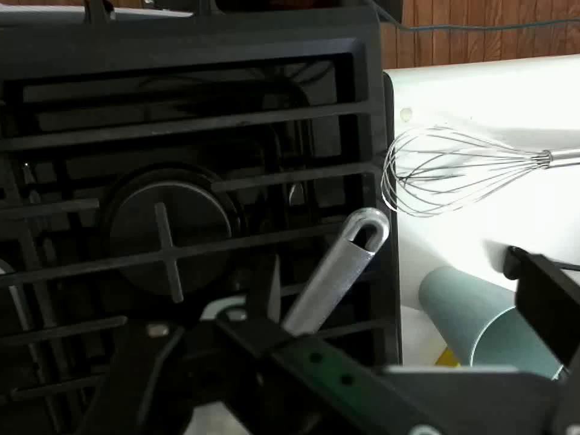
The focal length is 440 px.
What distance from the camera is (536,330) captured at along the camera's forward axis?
0.143 metres

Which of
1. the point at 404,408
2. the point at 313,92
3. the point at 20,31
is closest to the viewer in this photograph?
the point at 404,408

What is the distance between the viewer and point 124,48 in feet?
1.086

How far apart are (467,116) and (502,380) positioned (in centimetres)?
37.9

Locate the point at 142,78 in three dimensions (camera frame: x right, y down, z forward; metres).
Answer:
(-0.121, -0.114, 0.373)

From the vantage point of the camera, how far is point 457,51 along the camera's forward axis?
1296 mm

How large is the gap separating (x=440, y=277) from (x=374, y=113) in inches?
7.07

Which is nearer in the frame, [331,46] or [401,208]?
[331,46]

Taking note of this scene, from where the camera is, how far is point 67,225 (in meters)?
0.387

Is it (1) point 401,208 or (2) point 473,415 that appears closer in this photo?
(2) point 473,415

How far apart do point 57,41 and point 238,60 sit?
12.7cm

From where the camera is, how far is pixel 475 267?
1.513ft

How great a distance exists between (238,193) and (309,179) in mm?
76

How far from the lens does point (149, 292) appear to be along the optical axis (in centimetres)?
40.5

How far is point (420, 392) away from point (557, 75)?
44.8 centimetres

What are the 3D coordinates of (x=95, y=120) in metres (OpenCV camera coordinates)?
(-0.161, -0.081, 0.380)

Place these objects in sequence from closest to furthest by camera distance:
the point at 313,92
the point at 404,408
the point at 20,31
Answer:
the point at 404,408
the point at 20,31
the point at 313,92

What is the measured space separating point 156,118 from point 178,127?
49mm

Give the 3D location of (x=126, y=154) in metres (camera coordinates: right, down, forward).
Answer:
(-0.141, -0.055, 0.393)

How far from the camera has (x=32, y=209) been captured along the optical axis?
1.129 feet

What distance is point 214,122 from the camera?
0.352m

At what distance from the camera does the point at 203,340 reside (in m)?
0.115

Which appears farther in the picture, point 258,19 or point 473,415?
point 258,19
